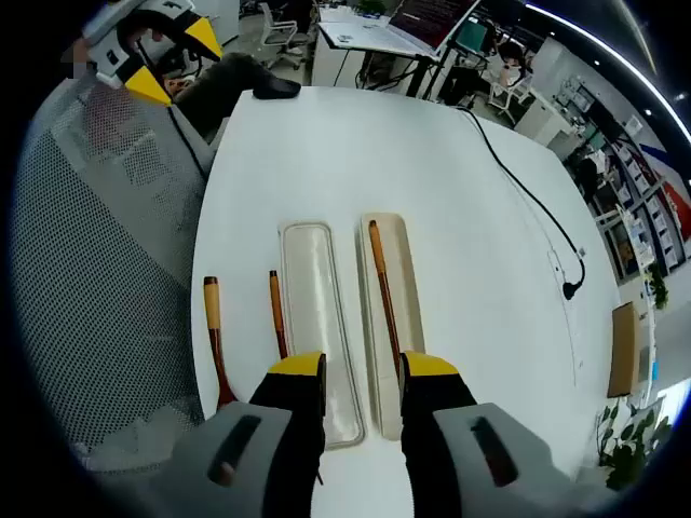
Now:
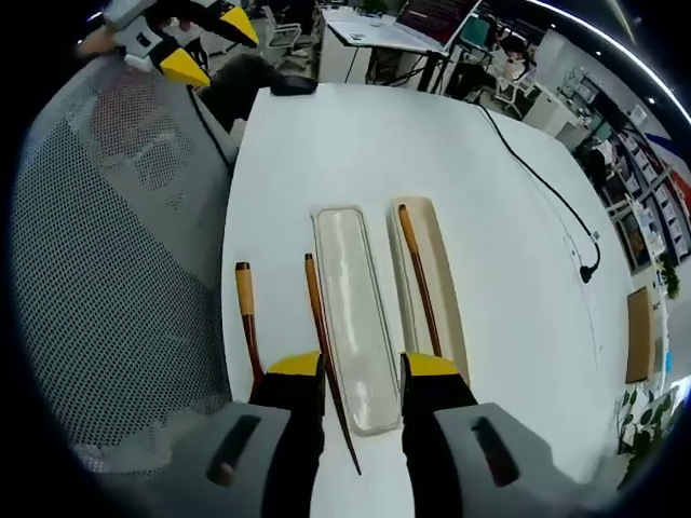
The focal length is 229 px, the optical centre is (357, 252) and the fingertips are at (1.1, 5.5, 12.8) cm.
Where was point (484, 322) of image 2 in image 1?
[451, 339]
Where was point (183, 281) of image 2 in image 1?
[161, 281]
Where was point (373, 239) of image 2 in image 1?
[339, 256]
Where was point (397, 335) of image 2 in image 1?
[358, 351]
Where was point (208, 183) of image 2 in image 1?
[186, 188]
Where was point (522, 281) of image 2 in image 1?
[497, 298]
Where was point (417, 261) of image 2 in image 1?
[383, 279]
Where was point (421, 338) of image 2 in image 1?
[382, 355]
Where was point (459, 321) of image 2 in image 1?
[422, 338]
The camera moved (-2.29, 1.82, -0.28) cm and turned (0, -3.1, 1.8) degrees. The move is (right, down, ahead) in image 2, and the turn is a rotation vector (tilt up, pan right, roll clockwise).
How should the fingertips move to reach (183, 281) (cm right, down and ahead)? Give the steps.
Match in image 1: (161, 281)
Lens distortion: too large to triangulate
Estimated depth: about 18.4 cm
Right of the camera: about -17.9 cm
Down from the camera: about 2.9 cm
From the fingertips = (right, down, depth) - fingertips = (-17.9, 2.9, 18.4) - (1.1, 5.5, 12.8) = (-19.0, -2.6, 5.6) cm
If I closed now, would that point be between the fingertips? no
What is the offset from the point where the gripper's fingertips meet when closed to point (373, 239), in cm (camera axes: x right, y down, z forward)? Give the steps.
Match in image 1: (339, 256)
Lens distortion: small
Corrected for the turn = (339, 256) rotated by (0, 3.1, -1.8) degrees = (352, 256)
Shift in x = 352 - 373 = -21 px
Pixels from centre = 352 - 357 = -5 px
Depth = (focal length * move right - pixels from centre * move ahead) / shift = (229 * (-2.29) - (-5) * (-0.28)) / (-21) = (-524.41 - 1.4) / (-21) = -525.81 / (-21) = 25.0 cm
Right of the camera = (x - centre x) * depth / focal length = (373 - 357) * 25.0 / 229 = 1.7 cm
Down from the camera = (y - centre y) * depth / focal length = (239 - 252) * 25.0 / 229 = -1.4 cm
From the fingertips = (right, down, depth) - fingertips = (1.7, -1.4, 25.0) - (1.1, 5.5, 12.8) = (0.6, -6.9, 12.2) cm
If I closed now, would that point be between the fingertips? no
